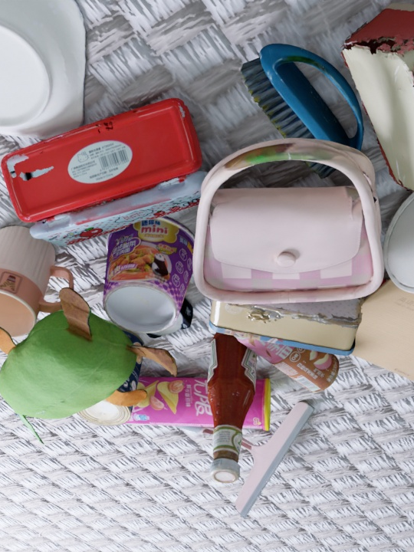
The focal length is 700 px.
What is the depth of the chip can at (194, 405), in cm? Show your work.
Edge pixels: (132, 409), (270, 412)
Real size across the line of sight ≈ 19.3 cm
Apparent size = sqrt((270 - 132)^2 + (412 - 409)^2) = 138 px
Depth = focal length * real size / apparent size = 700 * 19.3 / 138 = 97.9 cm
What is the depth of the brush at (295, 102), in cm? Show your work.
Edge pixels: (274, 43), (357, 149)
Real size across the line of sight ≈ 12.2 cm
Apparent size = sqrt((357 - 274)^2 + (149 - 43)^2) = 135 px
Depth = focal length * real size / apparent size = 700 * 12.2 / 135 = 63.3 cm
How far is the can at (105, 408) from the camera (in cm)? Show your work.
Edge pixels: (140, 337), (93, 423)
Real size across the line of sight ≈ 12.8 cm
Apparent size = sqrt((140 - 93)^2 + (423 - 337)^2) = 98 px
Depth = focal length * real size / apparent size = 700 * 12.8 / 98 = 91.4 cm
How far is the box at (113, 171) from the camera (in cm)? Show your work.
Edge pixels: (13, 205), (200, 146)
Real size across the line of sight ≈ 20.2 cm
Apparent size = sqrt((200 - 13)^2 + (205 - 146)^2) = 196 px
Depth = focal length * real size / apparent size = 700 * 20.2 / 196 = 72.1 cm
